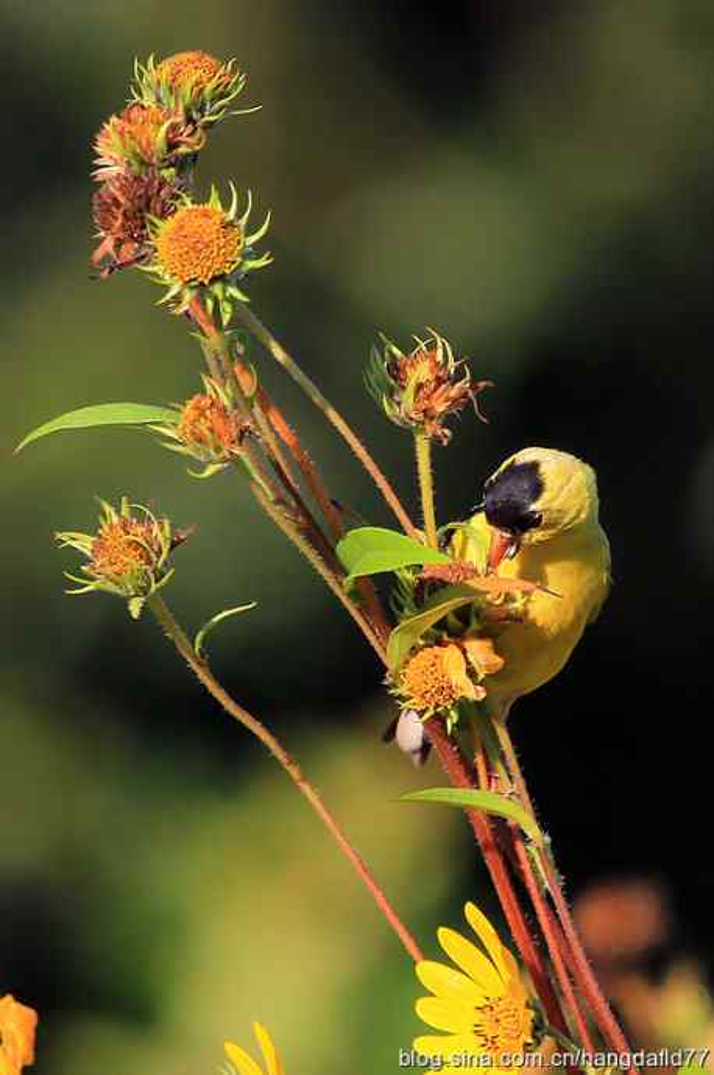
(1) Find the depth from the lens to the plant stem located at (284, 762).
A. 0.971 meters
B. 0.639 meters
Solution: B
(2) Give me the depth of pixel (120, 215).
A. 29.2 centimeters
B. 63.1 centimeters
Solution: B
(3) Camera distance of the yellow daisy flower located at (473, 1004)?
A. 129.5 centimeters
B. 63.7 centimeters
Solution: B
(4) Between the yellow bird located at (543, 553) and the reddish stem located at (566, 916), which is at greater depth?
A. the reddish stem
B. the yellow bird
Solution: B
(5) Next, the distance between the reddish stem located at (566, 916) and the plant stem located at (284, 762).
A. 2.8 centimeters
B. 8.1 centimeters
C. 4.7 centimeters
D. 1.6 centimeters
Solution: B
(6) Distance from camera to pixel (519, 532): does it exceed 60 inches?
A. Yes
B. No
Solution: B
